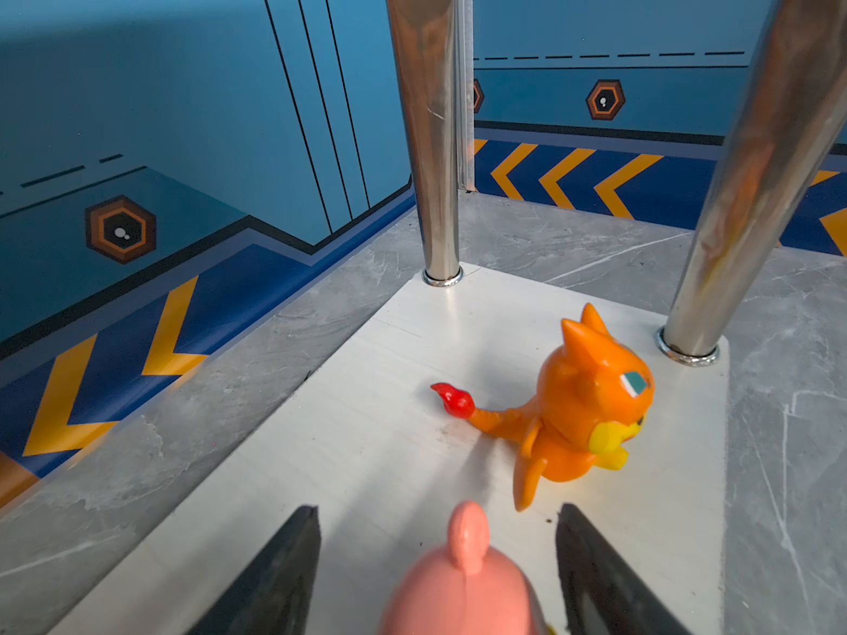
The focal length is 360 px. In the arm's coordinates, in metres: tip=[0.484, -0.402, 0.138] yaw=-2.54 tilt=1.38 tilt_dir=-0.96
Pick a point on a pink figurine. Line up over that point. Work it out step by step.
Pink figurine: pixel (464, 589)
Going straight down, the gripper lands: below the image
Offset right in the image ~ 0.006 m
Offset up in the image ~ -0.015 m (measured parallel to the ground, though from here the point appears above the landing spot)
Image right, in the arm's axes = (cos(yaw), sin(yaw)) = (cos(-2.54), sin(-2.54)) = (-0.824, -0.566)
Image up, in the arm's axes = (-sin(yaw), cos(yaw)) = (0.566, -0.824)
Move = offset right * image right + offset up * image up = 0.006 * (-0.824, -0.566) + (-0.015) * (0.566, -0.824) = (-0.013, 0.009) m
New position = tip + move = (0.484, -0.402) + (-0.013, 0.009) = (0.471, -0.393) m
Distance to move = sqrt((-0.013)**2 + 0.009**2) = 0.016 m
Lined up already (within 0.02 m)? 0.016 < 0.02, so yes
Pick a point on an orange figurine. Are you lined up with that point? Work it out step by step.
Orange figurine: pixel (589, 403)
Going straight down, the gripper lands: below the image
Offset right in the image ~ 0.052 m
Offset up in the image ~ 0.035 m
Image right, in the arm's axes = (cos(yaw), sin(yaw)) = (cos(-2.54), sin(-2.54)) = (-0.824, -0.566)
Image up, in the arm's axes = (-sin(yaw), cos(yaw)) = (0.566, -0.824)
Move = offset right * image right + offset up * image up = 0.052 * (-0.824, -0.566) + 0.035 * (0.566, -0.824) = (-0.023, -0.058) m
New position = tip + move = (0.484, -0.402) + (-0.023, -0.058) = (0.461, -0.460) m
Distance to move = sqrt((-0.023)**2 + (-0.058)**2) = 0.062 m
Lined up (within 0.02 m)? 0.062 >= 0.02, so no
